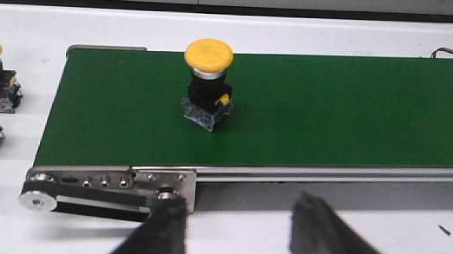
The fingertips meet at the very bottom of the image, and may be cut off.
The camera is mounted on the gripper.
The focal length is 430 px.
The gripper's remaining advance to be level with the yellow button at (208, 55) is 24.9 cm.
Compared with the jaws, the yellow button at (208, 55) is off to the left.
